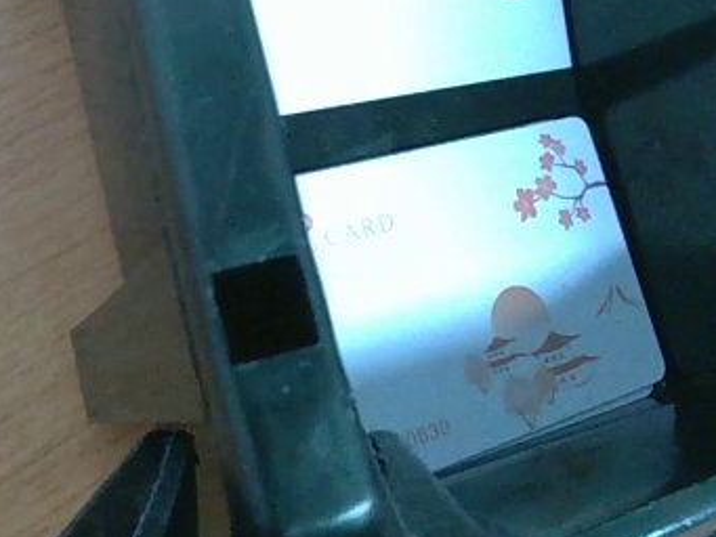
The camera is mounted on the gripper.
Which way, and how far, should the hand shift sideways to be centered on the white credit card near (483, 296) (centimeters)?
4.0 to the right

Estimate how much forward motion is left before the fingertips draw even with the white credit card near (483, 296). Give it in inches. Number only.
2.3

